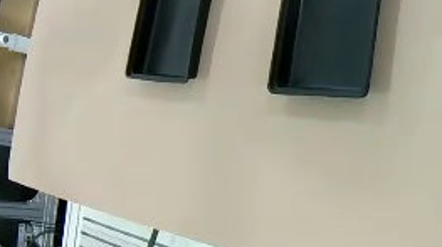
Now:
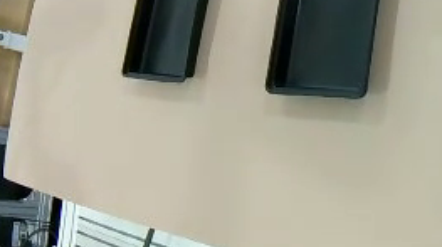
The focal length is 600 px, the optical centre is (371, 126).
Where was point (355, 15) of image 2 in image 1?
[357, 15]
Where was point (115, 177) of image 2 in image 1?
[118, 178]
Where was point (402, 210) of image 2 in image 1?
[404, 210]
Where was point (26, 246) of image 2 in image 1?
out of view
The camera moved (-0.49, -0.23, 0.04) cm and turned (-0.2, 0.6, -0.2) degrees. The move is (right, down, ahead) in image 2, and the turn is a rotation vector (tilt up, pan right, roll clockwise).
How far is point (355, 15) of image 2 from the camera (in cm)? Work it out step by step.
Match in image 1: (357, 15)
Lens distortion: small
With the camera's turn undone = (357, 15) rotated by (0.2, -0.6, 0.2) degrees = (351, 13)
Shift in x = 351 - 355 = -4 px, too small to triangulate
Depth by eye ≈ 72.3 cm
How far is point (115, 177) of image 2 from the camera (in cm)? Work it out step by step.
Match in image 1: (118, 178)
Lens distortion: too large to triangulate
Depth by eye ≈ 87.4 cm
